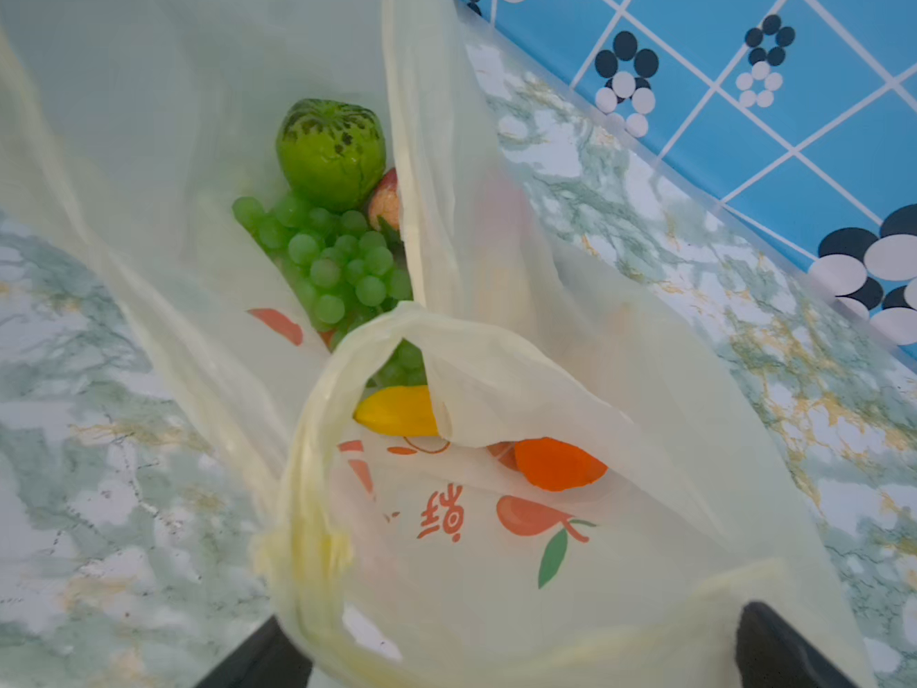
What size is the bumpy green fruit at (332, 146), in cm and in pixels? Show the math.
Real span ≈ 6.9 cm
Edge pixels: (305, 196), (356, 105)
Apparent span = sqrt((356 - 305)^2 + (196 - 105)^2) = 104 px
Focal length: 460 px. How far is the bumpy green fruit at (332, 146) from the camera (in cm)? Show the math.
Depth = focal length * real span / apparent span = 460 * 6.9 / 104 = 30.5 cm
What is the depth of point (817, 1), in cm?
36.5
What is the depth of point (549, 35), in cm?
48.3
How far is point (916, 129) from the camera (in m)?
0.39
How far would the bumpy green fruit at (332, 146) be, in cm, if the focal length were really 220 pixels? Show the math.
Depth = focal length * real span / apparent span = 220 * 6.9 / 104 = 14.6 cm
